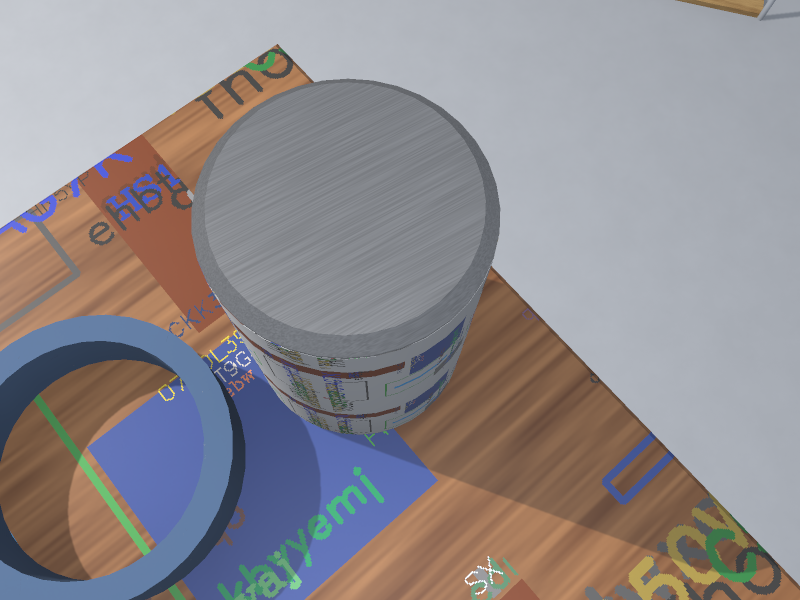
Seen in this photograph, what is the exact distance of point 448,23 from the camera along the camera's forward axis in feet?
4.70

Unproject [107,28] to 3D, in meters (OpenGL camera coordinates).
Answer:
(-0.548, 0.509, -1.412)

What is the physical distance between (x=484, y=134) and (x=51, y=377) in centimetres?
116.3

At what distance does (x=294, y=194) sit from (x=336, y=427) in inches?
4.04

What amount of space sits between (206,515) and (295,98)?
131mm

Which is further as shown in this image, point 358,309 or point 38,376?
point 38,376

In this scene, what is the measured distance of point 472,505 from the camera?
0.26 meters

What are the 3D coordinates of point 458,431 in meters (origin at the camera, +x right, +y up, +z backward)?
(0.021, -0.047, -0.270)

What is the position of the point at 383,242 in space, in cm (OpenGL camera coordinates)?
(-0.4, 1.3, -17.4)

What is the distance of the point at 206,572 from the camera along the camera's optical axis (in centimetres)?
25.2

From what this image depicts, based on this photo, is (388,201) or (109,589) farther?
(109,589)

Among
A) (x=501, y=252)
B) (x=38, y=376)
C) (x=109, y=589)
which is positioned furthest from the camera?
(x=501, y=252)

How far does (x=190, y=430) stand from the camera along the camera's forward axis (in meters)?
0.27

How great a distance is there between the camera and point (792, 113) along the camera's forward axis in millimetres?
1379

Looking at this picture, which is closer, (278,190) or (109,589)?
(278,190)

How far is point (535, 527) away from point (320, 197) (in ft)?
0.48

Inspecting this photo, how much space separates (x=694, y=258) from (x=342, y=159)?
121.1 cm

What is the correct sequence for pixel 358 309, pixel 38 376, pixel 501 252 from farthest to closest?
pixel 501 252 → pixel 38 376 → pixel 358 309

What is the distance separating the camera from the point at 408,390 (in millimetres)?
216

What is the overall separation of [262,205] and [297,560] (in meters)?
0.13

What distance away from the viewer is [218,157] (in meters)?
0.18

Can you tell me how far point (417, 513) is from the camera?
26.0cm

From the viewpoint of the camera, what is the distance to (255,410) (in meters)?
0.27
